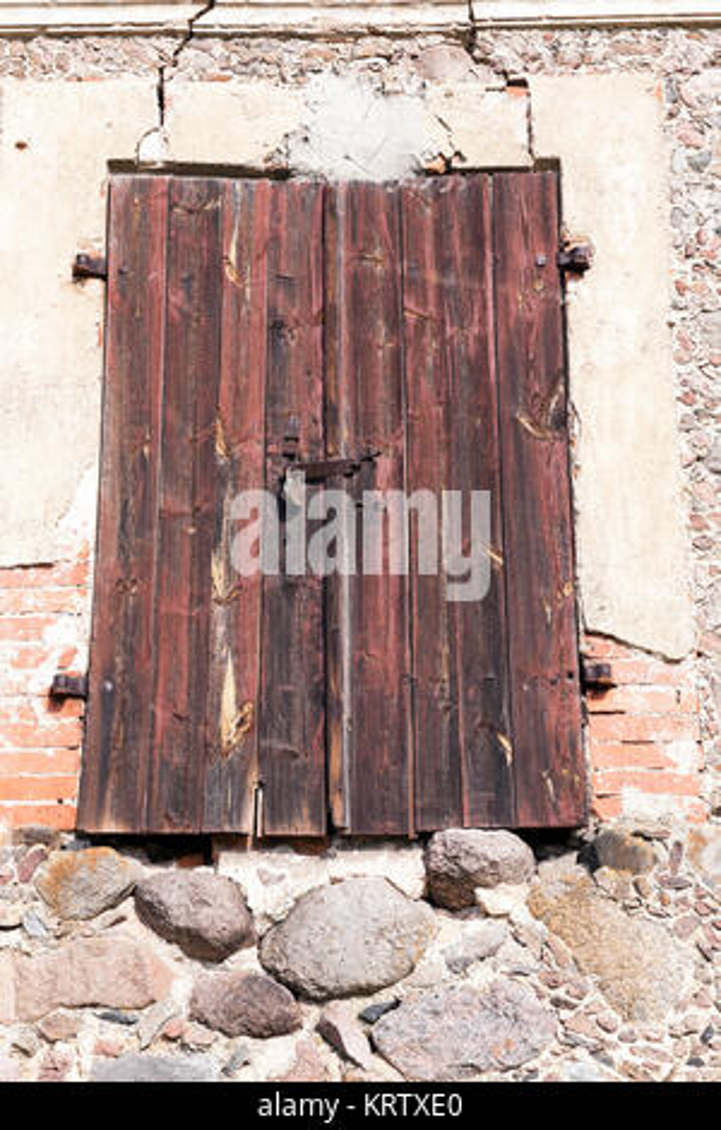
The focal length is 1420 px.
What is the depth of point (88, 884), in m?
3.709
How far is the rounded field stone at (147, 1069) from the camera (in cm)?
343.9
